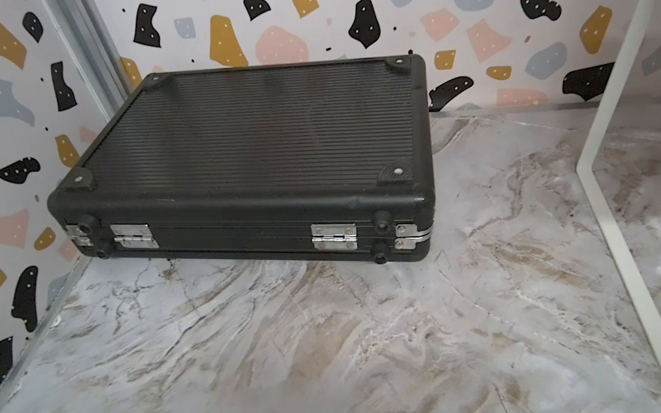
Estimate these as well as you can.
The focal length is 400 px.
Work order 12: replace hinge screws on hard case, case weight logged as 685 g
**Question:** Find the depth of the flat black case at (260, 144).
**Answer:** Roughly 332 mm from the viewpoint.

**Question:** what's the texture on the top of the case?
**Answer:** parallel ridges

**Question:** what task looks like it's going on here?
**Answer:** No clear task is visible; a closed hard case is just sitting on a marbled surface.

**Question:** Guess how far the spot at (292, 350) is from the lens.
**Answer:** Its depth is about 262 mm.

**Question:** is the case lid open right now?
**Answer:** No, the lid is closed.

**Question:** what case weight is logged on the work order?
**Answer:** 685 g

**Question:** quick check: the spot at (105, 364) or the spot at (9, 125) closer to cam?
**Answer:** The spot at (105, 364) is closer.

